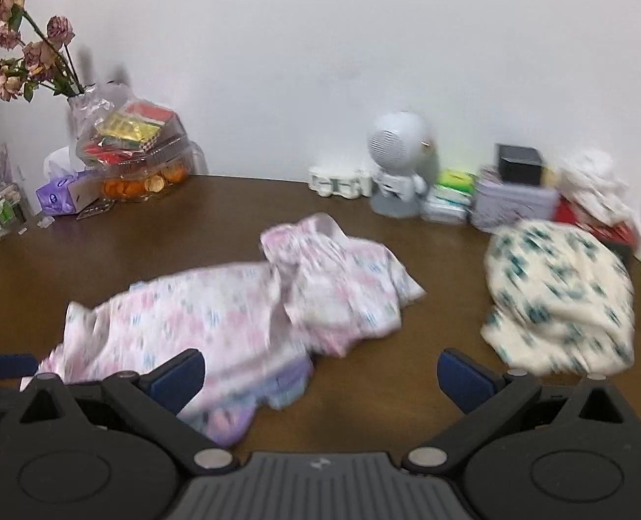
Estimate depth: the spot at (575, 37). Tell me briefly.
About 29 centimeters.
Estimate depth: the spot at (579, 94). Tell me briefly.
About 33 centimeters.
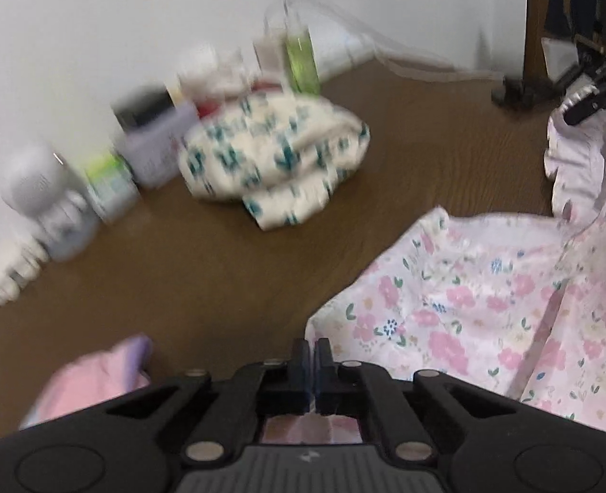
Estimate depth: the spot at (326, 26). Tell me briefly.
About 54 centimeters.
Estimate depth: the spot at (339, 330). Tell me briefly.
About 21 centimeters.
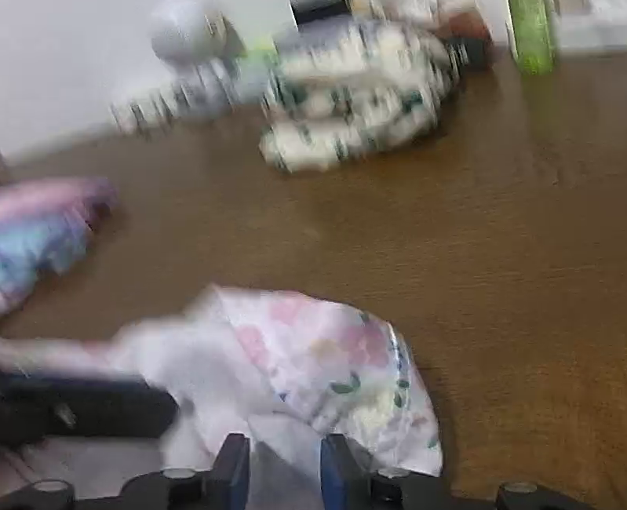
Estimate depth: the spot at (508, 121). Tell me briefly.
About 40 centimeters.
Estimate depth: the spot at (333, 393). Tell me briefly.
About 16 centimeters.
